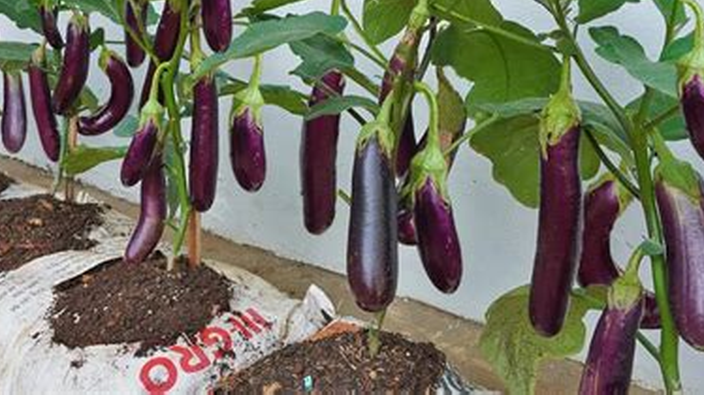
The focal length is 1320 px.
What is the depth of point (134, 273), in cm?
177.1
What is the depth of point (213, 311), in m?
1.73
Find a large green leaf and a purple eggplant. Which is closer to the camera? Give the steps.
Large green leaf: at (497, 63), depth ≈ 130.5 cm
Purple eggplant: at (697, 258), depth ≈ 103.1 cm
Compare the depths: 103.1 < 130.5
Closer to the camera: purple eggplant
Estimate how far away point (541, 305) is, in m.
1.10
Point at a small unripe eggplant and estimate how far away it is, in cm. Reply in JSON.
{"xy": [556, 213], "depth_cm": 107.4}
